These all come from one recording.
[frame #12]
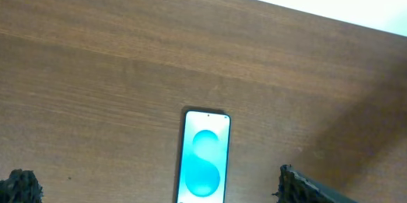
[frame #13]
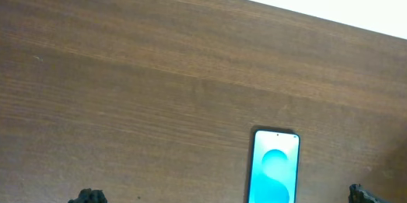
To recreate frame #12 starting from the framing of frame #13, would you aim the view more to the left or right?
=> right
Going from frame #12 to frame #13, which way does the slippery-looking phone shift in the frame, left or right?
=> right
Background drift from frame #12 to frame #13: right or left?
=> right
